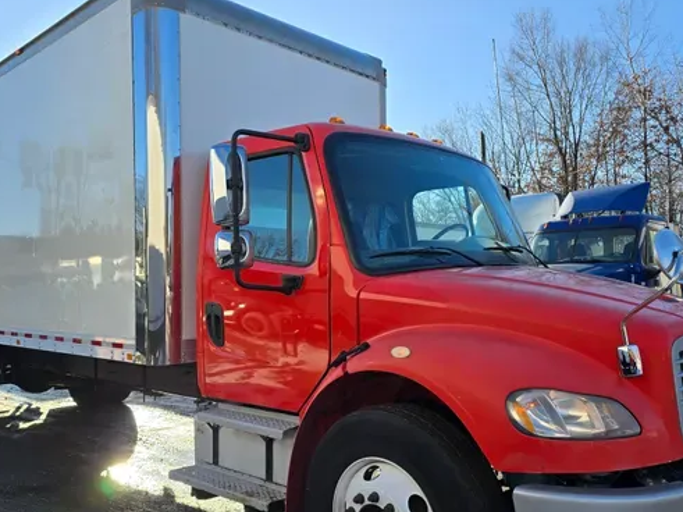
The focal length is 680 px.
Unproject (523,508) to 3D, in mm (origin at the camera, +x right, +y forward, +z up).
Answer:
(684, 2550, -949)

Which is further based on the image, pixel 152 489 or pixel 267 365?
pixel 152 489

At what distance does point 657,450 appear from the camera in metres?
2.54

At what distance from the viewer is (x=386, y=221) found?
363cm

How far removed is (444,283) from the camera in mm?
3153

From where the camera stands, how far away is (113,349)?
15.0 feet

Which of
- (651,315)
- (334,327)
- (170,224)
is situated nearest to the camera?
(651,315)

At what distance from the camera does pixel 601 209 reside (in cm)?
1269

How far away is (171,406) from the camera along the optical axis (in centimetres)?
902

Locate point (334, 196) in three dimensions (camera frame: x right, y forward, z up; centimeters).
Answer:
(-4, 351, 30)

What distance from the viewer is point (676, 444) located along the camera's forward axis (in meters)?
2.59

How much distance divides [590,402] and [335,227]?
1484 millimetres

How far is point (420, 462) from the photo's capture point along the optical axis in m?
2.77

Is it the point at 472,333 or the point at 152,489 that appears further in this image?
the point at 152,489

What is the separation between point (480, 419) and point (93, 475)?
169 inches

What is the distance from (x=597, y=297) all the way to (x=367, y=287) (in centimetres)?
103

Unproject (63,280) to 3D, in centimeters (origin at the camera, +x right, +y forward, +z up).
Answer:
(-214, 519, -19)

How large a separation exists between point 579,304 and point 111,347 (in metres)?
3.11

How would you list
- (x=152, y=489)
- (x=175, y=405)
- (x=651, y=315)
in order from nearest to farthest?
(x=651, y=315) < (x=152, y=489) < (x=175, y=405)

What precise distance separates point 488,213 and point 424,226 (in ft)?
1.91

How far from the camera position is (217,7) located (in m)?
4.56

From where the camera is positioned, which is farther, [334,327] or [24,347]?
[24,347]

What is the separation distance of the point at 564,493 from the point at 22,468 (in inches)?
204
